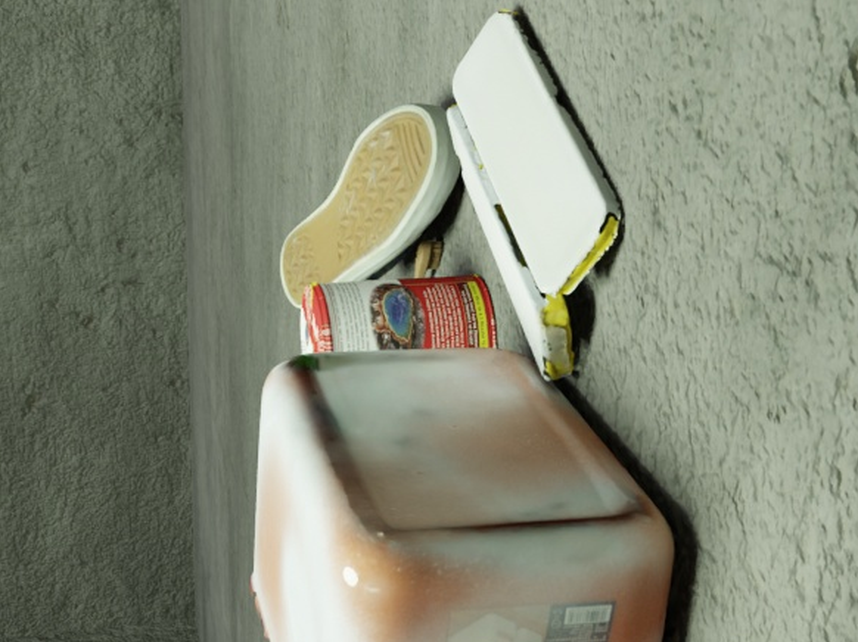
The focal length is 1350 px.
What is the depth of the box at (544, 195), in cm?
77.6
